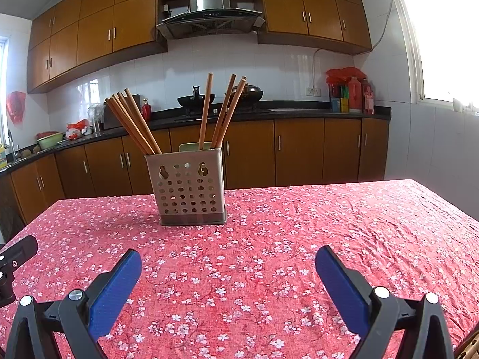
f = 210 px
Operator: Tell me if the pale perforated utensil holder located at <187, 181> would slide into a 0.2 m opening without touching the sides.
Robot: yes
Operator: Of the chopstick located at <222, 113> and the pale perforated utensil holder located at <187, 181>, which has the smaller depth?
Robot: the chopstick
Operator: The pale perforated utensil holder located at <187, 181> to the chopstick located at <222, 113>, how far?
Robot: 132 mm
